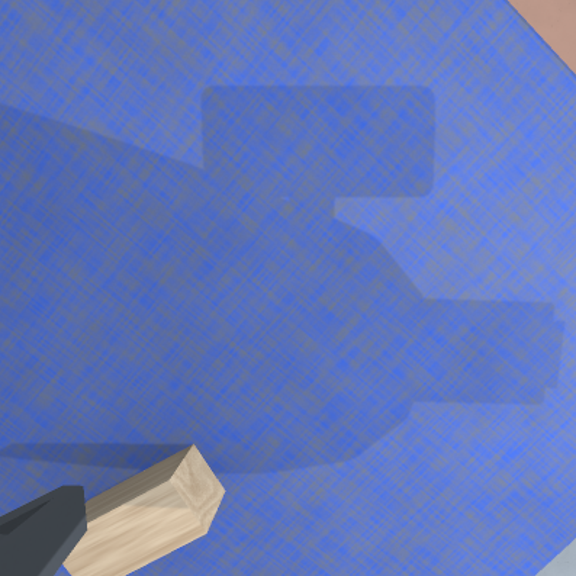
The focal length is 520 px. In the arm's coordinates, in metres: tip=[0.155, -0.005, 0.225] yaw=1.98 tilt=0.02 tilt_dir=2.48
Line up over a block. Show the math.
Block: pixel (145, 518)
Going straight down, the gripper lands at: (347, 350)
Gap right in the picture ≈ -0.084 m
Gap up in the picture ≈ -0.067 m
Picture right, in the arm's axes = (cos(yaw), sin(yaw)) = (cos(1.98), sin(1.98)) = (-0.398, 0.917)
Picture up, in the arm's axes = (-sin(yaw), cos(yaw)) = (-0.917, -0.398)
Move = gap right × picture right + gap up × picture up = -0.084 × (-0.398, 0.917) + (-0.067) × (-0.917, -0.398) = (0.095, -0.050) m
New position = tip + move = (0.155, -0.005) + (0.095, -0.050) = (0.250, -0.055) m
Distance to move = √(0.095² + (-0.050)²) = 0.107 m
Lined up before moving (within 0.02 m)? 0.107 ≥ 0.02, so no
